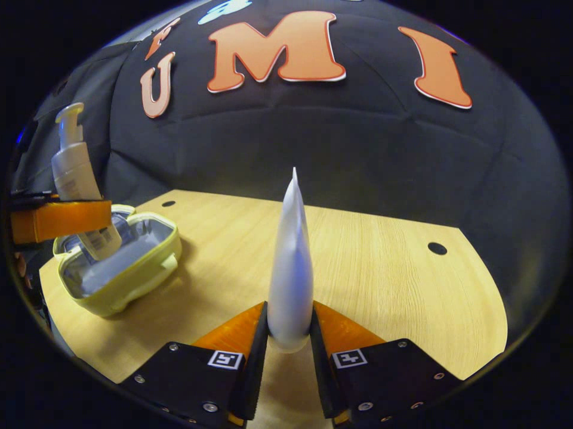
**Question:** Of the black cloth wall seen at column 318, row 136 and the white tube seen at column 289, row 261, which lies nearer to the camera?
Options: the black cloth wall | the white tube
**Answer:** the white tube

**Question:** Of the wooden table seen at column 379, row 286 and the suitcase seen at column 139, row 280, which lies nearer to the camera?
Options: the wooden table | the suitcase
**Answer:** the suitcase

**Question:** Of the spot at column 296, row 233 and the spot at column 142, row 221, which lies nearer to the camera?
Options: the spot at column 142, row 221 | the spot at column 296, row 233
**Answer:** the spot at column 296, row 233

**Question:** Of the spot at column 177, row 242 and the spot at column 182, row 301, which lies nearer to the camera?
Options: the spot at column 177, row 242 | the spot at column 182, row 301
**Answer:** the spot at column 182, row 301

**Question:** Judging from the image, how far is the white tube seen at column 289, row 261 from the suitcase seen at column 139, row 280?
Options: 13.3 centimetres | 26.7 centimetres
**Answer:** 26.7 centimetres

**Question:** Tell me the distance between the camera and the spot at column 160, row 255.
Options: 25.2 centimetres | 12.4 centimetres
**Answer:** 25.2 centimetres

